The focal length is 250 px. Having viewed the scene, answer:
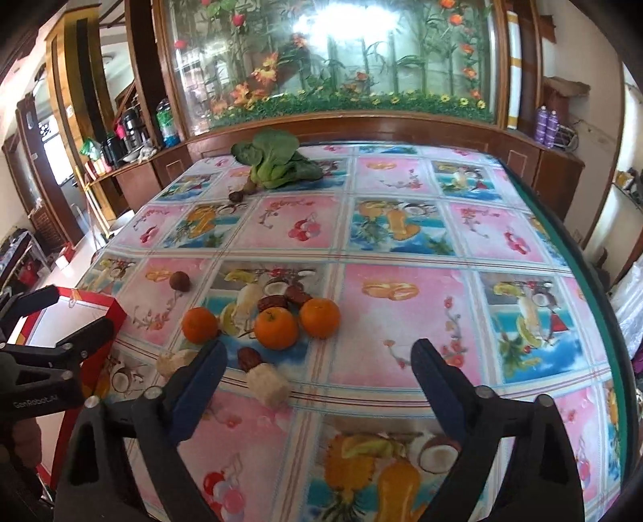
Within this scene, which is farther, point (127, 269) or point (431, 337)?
point (127, 269)

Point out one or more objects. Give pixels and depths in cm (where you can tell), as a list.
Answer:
- pale spongy chunk (269,384): 15.2 cm
- oranges (277,327): 18.0 cm
- red box (80,317)

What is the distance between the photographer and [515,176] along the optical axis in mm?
381

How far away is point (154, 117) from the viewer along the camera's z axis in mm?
1055

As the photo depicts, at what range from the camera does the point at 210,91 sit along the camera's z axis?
3.327 ft

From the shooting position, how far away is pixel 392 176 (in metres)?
0.399

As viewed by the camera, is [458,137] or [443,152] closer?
[443,152]

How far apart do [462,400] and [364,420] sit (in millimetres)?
105

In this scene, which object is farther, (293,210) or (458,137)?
(458,137)

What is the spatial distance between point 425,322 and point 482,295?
0.074 metres

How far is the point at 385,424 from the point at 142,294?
0.306 metres

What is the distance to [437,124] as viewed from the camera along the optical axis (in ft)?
3.119

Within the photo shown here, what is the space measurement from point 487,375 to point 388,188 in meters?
0.308

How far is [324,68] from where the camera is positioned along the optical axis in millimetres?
920

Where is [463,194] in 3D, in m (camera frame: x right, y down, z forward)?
(0.239, -0.127, 0.343)

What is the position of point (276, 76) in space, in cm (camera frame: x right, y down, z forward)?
(-21.4, -99.2, 95.4)

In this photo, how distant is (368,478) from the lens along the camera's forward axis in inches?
4.57

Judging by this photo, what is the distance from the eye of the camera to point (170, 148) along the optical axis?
1.142 m
